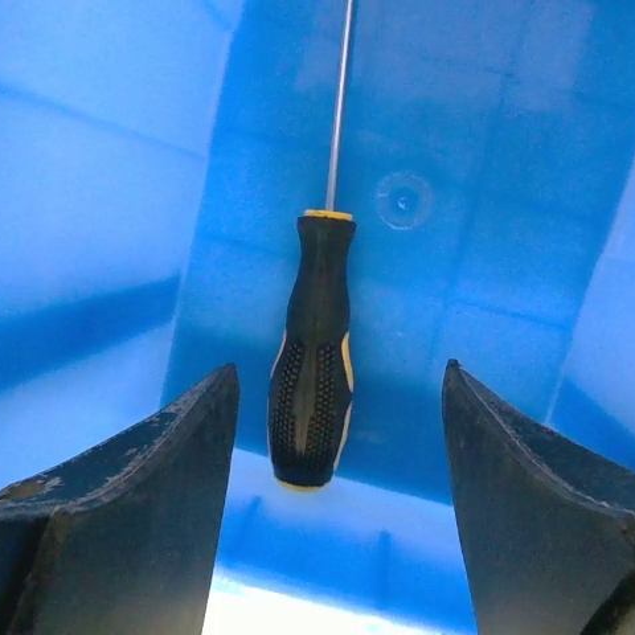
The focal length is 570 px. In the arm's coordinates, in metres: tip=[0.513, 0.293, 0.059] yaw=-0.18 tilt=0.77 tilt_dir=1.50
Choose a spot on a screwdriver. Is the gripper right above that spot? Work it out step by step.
Screwdriver: pixel (310, 376)
Going straight down, the gripper lands at: (347, 362)
Offset right in the image ≈ -0.011 m
Offset up in the image ≈ -0.003 m
Image right, in the arm's axes = (cos(yaw), sin(yaw)) = (cos(-0.18), sin(-0.18)) = (0.984, -0.179)
Image up, in the arm's axes = (-sin(yaw), cos(yaw)) = (0.179, 0.984)
Move = offset right × image right + offset up × image up = -0.011 × (0.984, -0.179) + (-0.003) × (0.179, 0.984) = (-0.011, -0.001) m
Target = tip + move = (0.513, 0.293) + (-0.011, -0.001) = (0.502, 0.292) m
Length of the move = √((-0.011)² + (-0.001)²) = 0.011 m
Lined up (within 0.02 m)? 0.011 < 0.02, so yes
